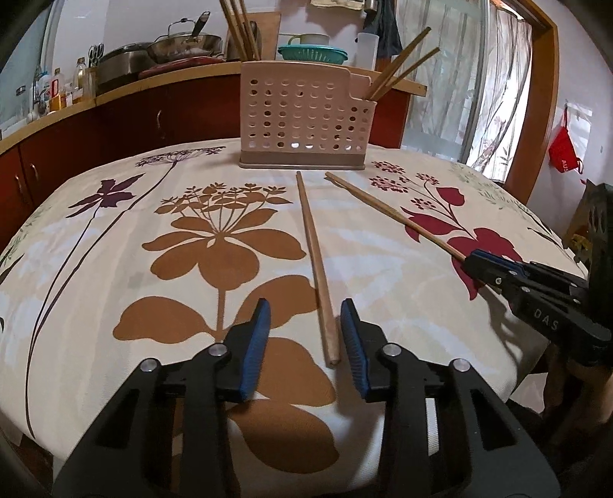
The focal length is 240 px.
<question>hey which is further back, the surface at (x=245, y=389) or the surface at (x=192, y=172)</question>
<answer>Of the surface at (x=245, y=389) and the surface at (x=192, y=172), the camera is farther from the surface at (x=192, y=172).</answer>
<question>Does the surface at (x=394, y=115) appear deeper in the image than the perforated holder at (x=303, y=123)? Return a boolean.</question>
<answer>true</answer>
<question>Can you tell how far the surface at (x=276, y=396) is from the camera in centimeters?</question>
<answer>Measured from the camera, the surface at (x=276, y=396) is 9.3 cm away.</answer>
